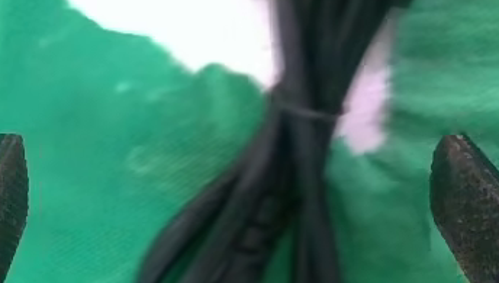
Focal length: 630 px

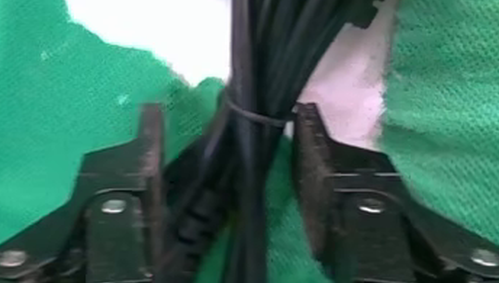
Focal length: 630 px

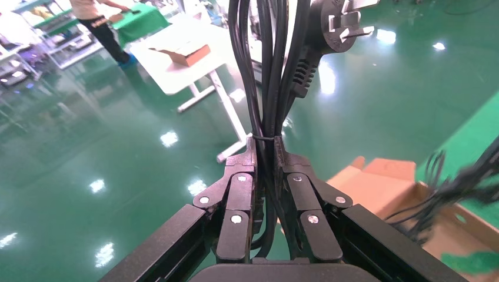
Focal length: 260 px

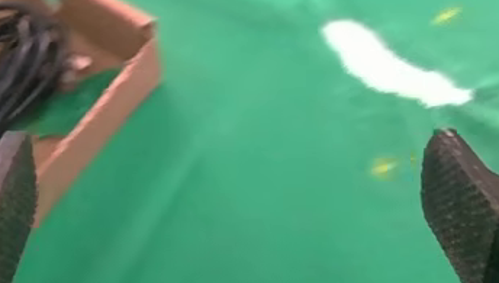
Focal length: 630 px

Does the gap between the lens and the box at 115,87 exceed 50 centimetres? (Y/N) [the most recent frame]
N

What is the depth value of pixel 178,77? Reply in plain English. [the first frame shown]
Relative to the camera, pixel 178,77 sits at a depth of 18.0 centimetres.

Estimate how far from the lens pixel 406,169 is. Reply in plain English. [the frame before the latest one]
The camera depth at pixel 406,169 is 52.5 centimetres.

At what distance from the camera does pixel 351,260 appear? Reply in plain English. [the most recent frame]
From where the picture was taken, pixel 351,260 is about 34.0 centimetres away.

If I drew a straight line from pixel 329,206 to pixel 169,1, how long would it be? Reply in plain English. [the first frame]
In the real scene, pixel 329,206 and pixel 169,1 are separated by 7.3 centimetres, point to point.

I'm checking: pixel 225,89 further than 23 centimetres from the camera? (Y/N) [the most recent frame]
Y

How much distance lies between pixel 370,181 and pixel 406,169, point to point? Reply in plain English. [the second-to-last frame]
Pixel 406,169 lies at a distance from pixel 370,181 of about 7.5 centimetres.

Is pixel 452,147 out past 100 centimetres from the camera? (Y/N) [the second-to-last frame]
N

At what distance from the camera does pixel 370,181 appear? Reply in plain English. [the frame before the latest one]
The camera depth at pixel 370,181 is 53.5 centimetres.

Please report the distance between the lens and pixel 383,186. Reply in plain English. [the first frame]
Pixel 383,186 has a depth from the camera of 17.6 centimetres.

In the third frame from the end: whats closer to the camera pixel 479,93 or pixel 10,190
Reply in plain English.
Comparing how far pixel 479,93 and pixel 10,190 are from the camera, the nearer is pixel 479,93.

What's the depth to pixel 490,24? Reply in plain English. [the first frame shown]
From the lens, pixel 490,24 is about 16.4 centimetres away.

